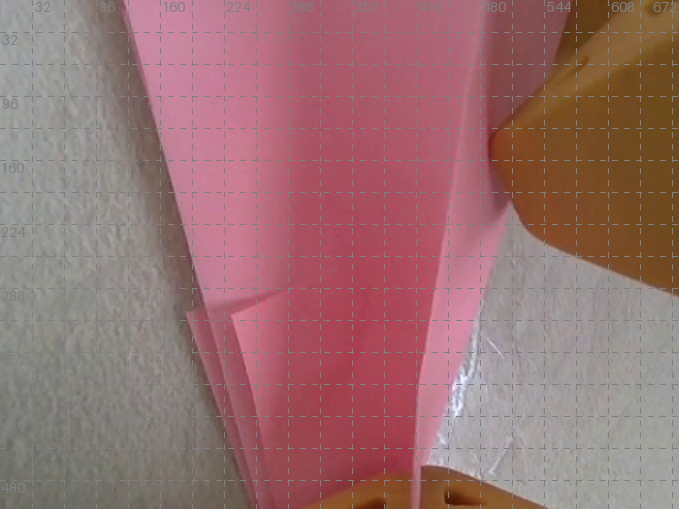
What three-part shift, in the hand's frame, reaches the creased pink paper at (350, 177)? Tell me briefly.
Should be 0.9 centimeters left, 4.3 centimeters up and 2.1 centimeters forward.
